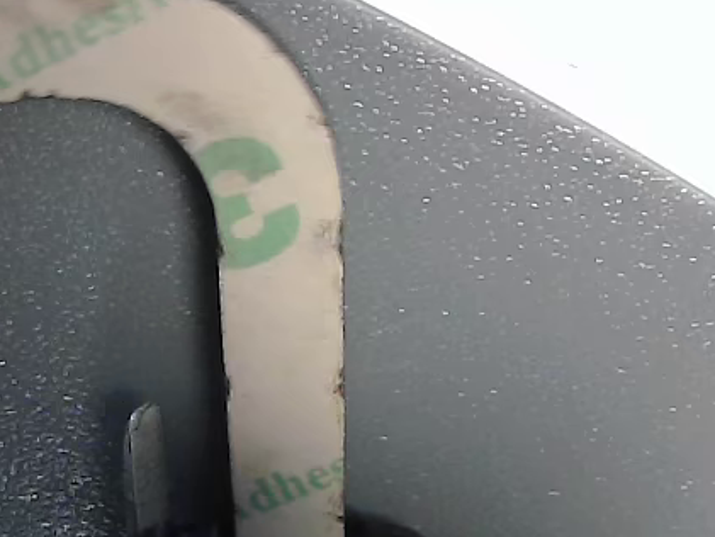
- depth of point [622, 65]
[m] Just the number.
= 0.103
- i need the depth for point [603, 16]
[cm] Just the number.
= 10.1
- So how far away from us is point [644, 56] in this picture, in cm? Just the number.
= 10.2
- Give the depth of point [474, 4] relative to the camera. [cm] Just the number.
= 10.0
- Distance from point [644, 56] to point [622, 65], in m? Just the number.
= 0.002
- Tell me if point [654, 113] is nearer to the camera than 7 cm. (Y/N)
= N
